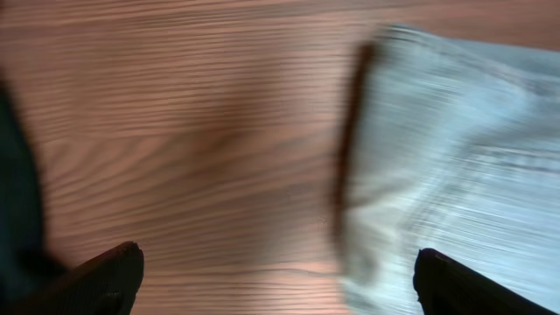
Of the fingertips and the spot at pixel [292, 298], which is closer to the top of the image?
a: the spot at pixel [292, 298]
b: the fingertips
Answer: b
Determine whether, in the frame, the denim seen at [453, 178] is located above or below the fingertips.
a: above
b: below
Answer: a
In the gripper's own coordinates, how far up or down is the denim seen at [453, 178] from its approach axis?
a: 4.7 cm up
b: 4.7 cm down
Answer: b
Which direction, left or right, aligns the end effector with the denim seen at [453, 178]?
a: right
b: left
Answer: a
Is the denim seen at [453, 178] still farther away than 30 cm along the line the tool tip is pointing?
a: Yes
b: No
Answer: b
